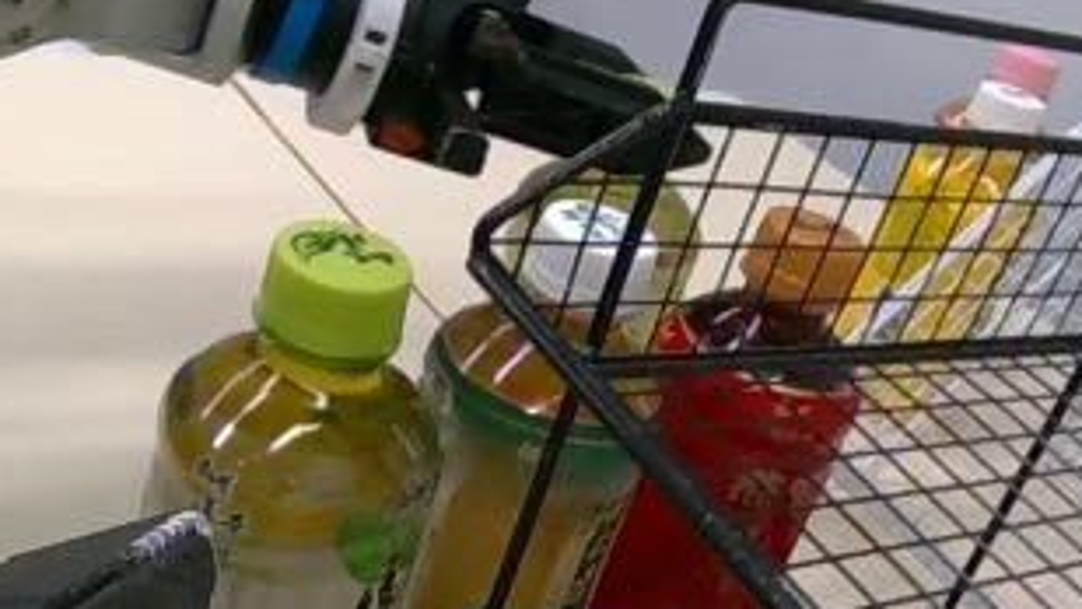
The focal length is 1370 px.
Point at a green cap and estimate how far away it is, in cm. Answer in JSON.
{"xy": [337, 281], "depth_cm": 26.4}
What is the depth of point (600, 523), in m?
0.34
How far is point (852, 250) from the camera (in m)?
0.35
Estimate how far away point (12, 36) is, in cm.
32.8
